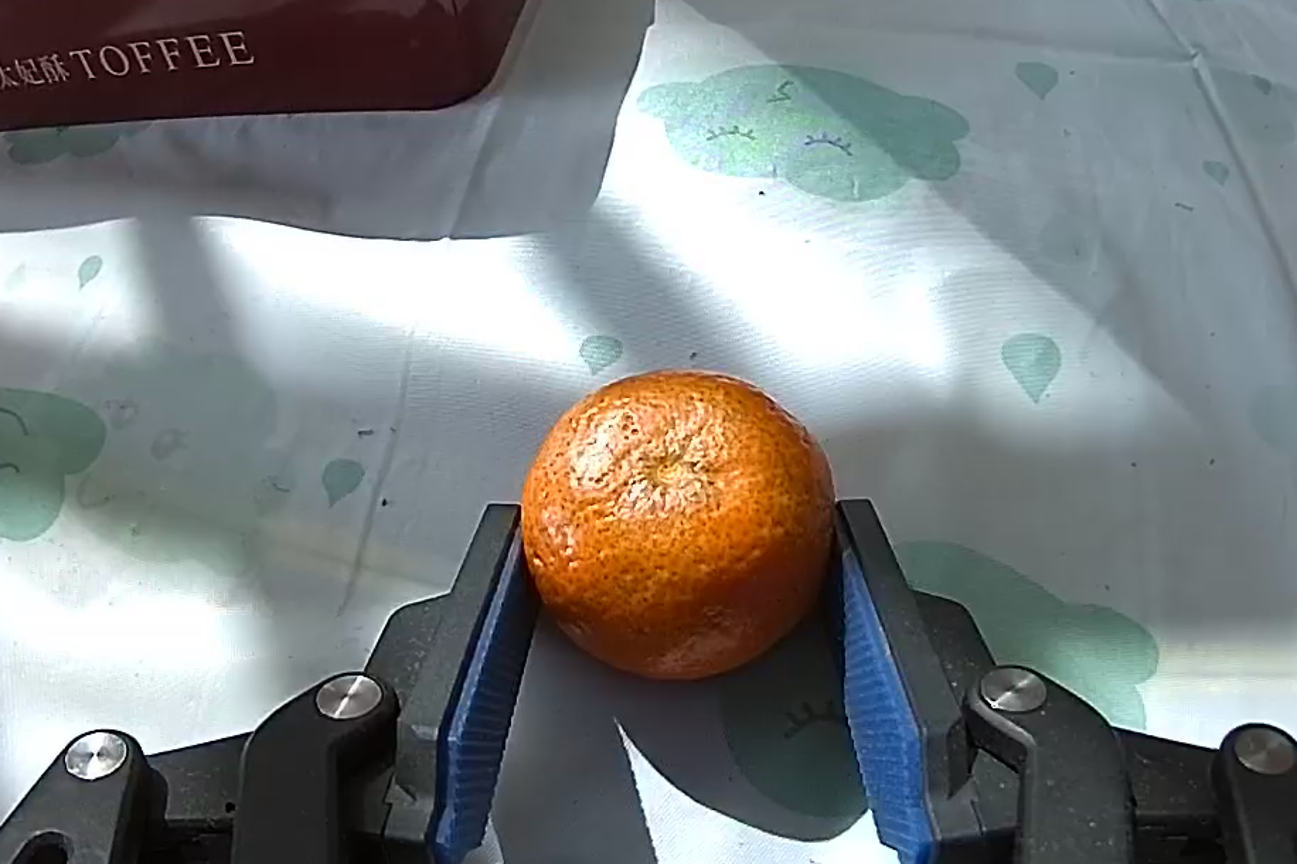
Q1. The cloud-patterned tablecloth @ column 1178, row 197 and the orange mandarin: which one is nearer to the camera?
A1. orange mandarin

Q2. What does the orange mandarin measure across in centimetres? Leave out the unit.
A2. 3.9

